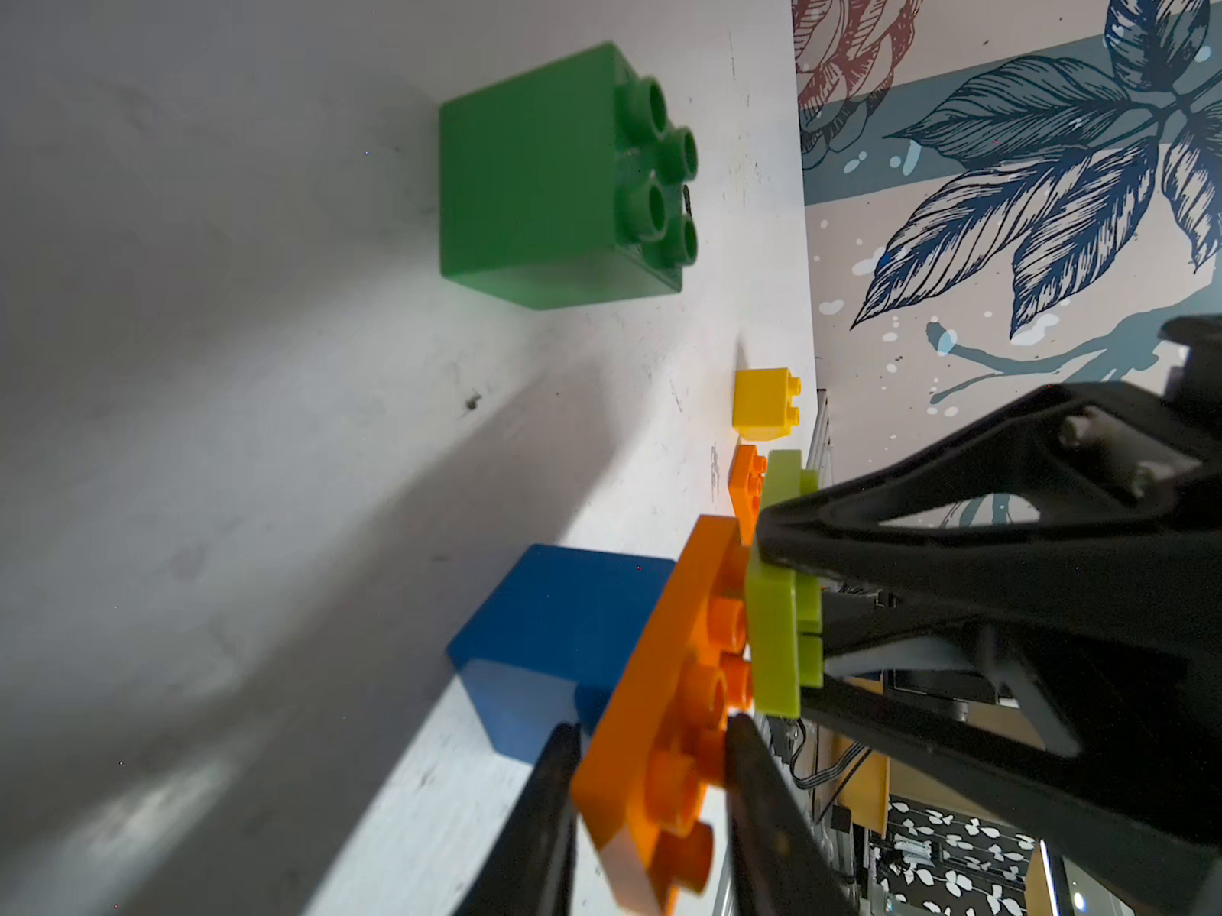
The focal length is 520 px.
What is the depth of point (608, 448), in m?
0.160
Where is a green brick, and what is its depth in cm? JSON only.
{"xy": [568, 160], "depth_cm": 8.7}
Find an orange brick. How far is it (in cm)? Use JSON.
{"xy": [655, 758], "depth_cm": 7.4}
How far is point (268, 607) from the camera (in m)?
0.073
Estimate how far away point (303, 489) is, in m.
0.076
